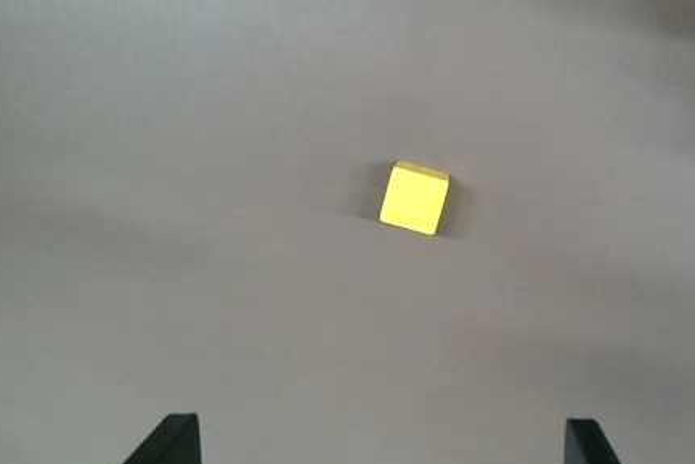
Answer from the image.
160 mm forward along the gripper axis — would that still leave it short of the yellow block? yes
Aligning with the yellow block. Lateral correction? Vertical correction? right by 3 mm, up by 32 mm
